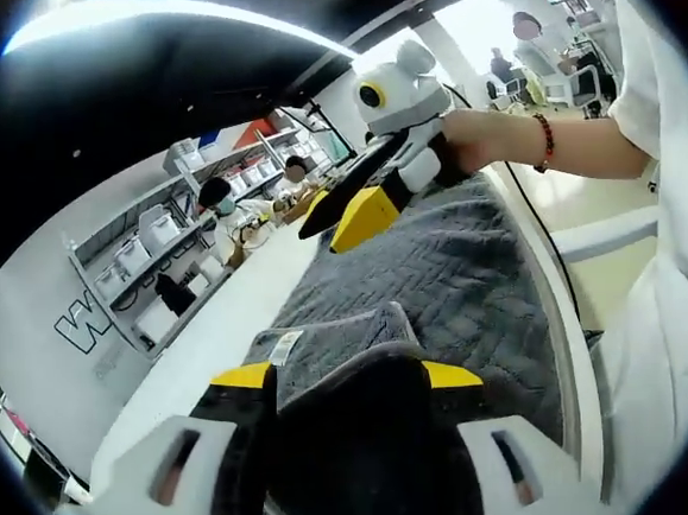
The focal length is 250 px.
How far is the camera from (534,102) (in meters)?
2.81

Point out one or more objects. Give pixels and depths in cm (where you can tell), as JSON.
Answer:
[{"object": "white label", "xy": [283, 348], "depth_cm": 25.7}, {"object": "dark grey towel", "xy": [459, 279], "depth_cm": 18.8}, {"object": "white table", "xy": [227, 326]}]

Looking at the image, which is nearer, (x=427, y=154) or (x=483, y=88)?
(x=427, y=154)

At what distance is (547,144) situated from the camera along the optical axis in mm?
182

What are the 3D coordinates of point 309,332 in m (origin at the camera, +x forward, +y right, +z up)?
(0.259, -0.037, -0.080)

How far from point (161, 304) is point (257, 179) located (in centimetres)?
197.8

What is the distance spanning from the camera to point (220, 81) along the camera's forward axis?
2.48 m

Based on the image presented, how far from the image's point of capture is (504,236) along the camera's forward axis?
183mm

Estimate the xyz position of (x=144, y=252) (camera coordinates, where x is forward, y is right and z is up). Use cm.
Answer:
(164.4, -169.7, 4.2)

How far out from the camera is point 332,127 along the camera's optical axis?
6.316 feet

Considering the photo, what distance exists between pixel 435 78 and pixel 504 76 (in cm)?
476.4

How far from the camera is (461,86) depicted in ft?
8.46

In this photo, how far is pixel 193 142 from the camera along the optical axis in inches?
93.57

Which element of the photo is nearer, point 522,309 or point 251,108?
point 522,309

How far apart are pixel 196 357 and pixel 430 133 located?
594mm

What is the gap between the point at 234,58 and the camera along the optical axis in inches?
89.21

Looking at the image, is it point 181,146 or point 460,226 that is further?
point 181,146

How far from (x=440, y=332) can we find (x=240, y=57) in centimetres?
375.6
